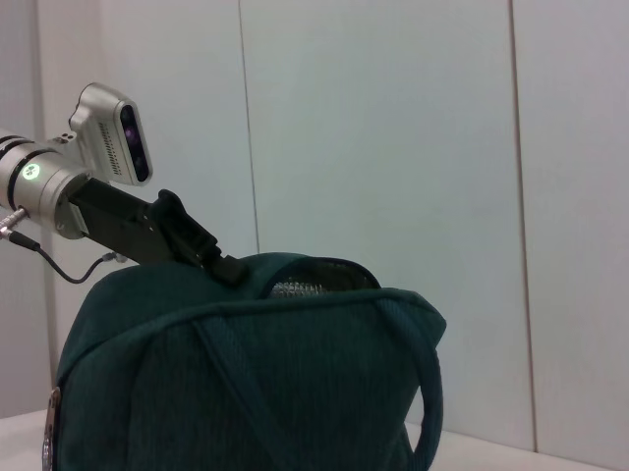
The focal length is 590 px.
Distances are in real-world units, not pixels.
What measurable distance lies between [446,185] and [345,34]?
8.30 inches

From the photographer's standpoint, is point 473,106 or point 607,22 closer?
point 607,22

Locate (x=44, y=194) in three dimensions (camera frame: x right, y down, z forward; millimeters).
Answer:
(-210, -33, 456)

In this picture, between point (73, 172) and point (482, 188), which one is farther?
point (482, 188)

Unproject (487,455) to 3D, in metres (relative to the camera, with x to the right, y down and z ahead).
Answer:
(0.153, 0.200, 0.550)

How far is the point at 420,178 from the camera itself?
60.2 centimetres

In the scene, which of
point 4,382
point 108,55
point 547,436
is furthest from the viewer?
point 4,382

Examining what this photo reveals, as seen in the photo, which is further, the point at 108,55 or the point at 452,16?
the point at 108,55

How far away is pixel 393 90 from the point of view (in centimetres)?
61.7

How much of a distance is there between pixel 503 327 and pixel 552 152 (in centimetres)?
16.4

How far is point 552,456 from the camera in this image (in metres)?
0.527

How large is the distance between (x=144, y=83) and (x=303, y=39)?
35.2 cm

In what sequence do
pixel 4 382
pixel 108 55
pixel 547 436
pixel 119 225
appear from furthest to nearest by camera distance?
1. pixel 4 382
2. pixel 108 55
3. pixel 547 436
4. pixel 119 225

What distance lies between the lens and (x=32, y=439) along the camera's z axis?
646 mm

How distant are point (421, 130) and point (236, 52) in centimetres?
31.7

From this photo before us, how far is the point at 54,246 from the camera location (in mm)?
1239

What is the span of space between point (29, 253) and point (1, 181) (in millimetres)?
856

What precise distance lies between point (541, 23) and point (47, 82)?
104.0 cm

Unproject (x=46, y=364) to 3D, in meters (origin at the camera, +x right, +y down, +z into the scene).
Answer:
(-0.568, 0.262, 1.243)

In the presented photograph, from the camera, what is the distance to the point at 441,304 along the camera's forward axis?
0.597 m

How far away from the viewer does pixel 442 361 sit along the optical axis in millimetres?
604

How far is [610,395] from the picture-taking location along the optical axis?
1.614 feet

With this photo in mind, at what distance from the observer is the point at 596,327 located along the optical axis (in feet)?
1.628
